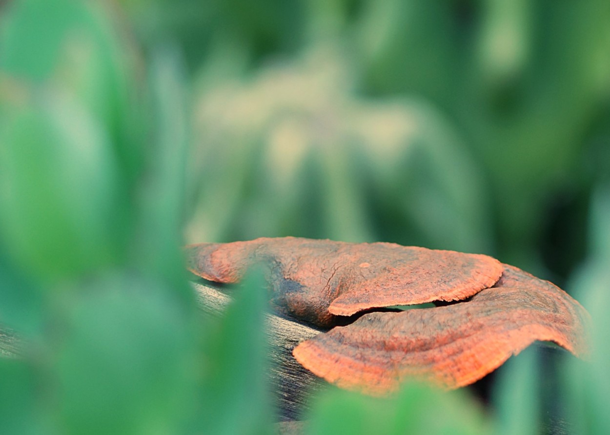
Report the longest visible dimension of the orange bracket fungus seen at (399,335). In centimetres, please. Use a full sentence.
Answer:
Taking its longest dimension, the orange bracket fungus seen at (399,335) measures about 7.5 cm.
How far away does the orange bracket fungus seen at (399,335) sit from the point where this was shot (centimetres)? Use a full sentence.
Answer:
Looking through the camera, the orange bracket fungus seen at (399,335) is about 16.3 cm away.
